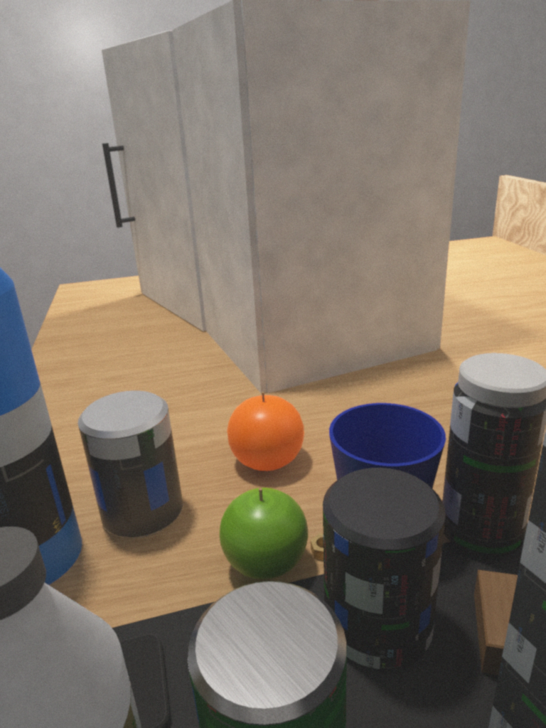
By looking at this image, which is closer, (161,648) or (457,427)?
(161,648)

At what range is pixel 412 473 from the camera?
396mm

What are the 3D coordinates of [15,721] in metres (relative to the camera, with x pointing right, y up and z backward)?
(-0.084, -0.117, -0.182)

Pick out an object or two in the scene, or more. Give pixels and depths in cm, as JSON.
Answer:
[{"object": "jar", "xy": [493, 452], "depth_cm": 39.0}]

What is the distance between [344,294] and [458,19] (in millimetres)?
326

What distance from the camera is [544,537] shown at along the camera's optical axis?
0.742ft

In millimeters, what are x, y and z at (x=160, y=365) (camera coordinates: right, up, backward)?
(-161, -3, -793)

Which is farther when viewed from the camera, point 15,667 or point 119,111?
point 119,111

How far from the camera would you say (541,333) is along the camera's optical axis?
824mm

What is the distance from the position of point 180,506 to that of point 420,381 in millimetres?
360

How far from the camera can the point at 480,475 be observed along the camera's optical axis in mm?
403

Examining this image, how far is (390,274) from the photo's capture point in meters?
0.709

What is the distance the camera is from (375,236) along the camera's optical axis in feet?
2.224

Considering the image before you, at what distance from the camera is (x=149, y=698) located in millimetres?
341

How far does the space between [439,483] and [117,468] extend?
0.296 meters

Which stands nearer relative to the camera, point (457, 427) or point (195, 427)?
point (457, 427)

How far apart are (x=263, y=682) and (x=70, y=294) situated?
100.2 centimetres

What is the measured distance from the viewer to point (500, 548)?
426mm
